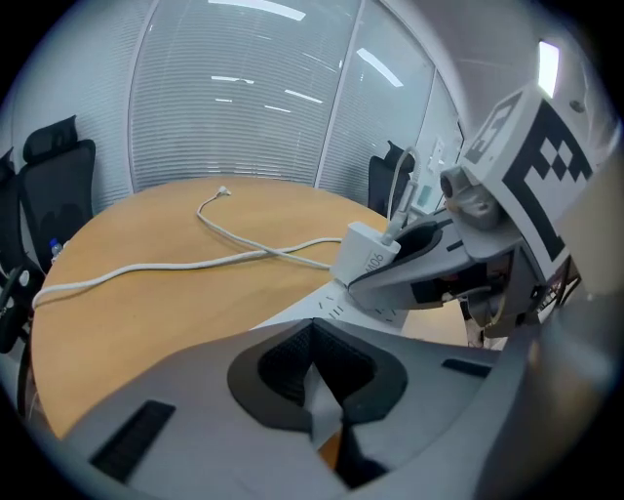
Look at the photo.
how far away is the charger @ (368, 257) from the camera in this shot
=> 12.2 cm
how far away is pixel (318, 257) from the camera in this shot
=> 23.1 cm
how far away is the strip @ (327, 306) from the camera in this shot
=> 13.0 cm
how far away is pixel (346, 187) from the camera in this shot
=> 108.8 cm
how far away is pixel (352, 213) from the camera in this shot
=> 50.8 cm
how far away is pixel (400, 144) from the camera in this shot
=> 106.0 cm
